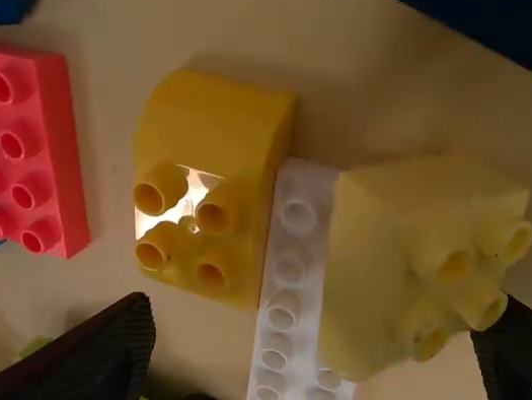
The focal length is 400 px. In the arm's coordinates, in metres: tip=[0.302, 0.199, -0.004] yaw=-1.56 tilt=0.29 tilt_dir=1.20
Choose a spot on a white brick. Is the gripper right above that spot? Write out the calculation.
White brick: pixel (294, 271)
Spot straight below the gripper: (320, 296)
Error right in the picture ≈ -0.006 m
Error up in the picture ≈ 0.006 m
Picture right, in the arm's axes = (cos(yaw), sin(yaw)) = (cos(-1.56), sin(-1.56)) = (0.011, -1.000)
Picture up, in the arm's axes = (-sin(yaw), cos(yaw)) = (1.000, 0.011)
Move = error right × picture right + error up × picture up = -0.006 × (0.011, -1.000) + 0.006 × (1.000, 0.011) = (0.006, 0.006) m
New position = tip + move = (0.302, 0.199) + (0.006, 0.006) = (0.308, 0.205) m
Length of the move = √(0.006² + 0.006²) = 0.008 m
Lined up (within 0.02 m)? 0.008 < 0.02, so yes
